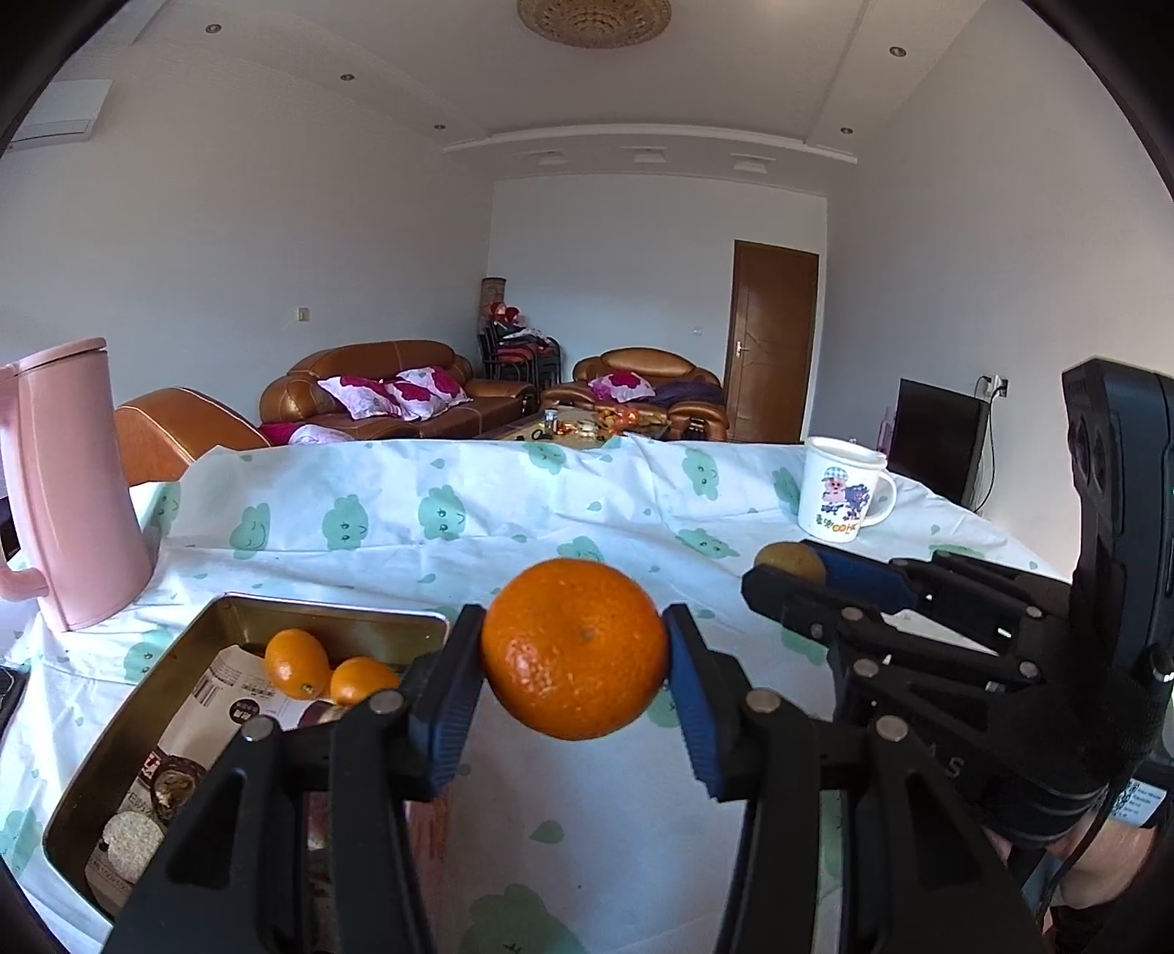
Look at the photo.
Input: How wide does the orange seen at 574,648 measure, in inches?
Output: 1.7 inches
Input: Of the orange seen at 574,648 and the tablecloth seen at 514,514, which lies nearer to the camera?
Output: the orange
